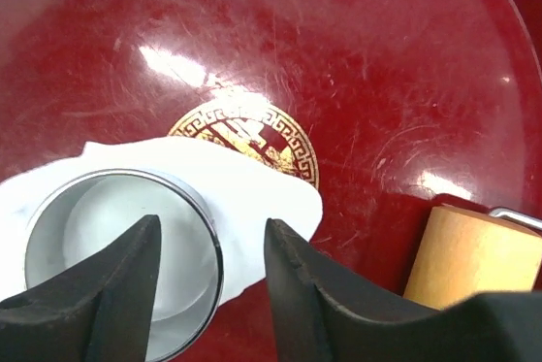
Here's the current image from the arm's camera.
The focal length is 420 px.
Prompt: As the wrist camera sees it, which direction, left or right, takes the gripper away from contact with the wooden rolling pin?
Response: left

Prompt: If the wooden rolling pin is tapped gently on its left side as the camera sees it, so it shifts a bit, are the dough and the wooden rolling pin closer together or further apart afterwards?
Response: further apart

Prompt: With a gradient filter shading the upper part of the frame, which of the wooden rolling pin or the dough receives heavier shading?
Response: the dough

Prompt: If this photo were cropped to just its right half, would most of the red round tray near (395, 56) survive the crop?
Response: yes

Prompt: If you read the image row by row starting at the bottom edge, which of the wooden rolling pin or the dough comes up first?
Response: the wooden rolling pin

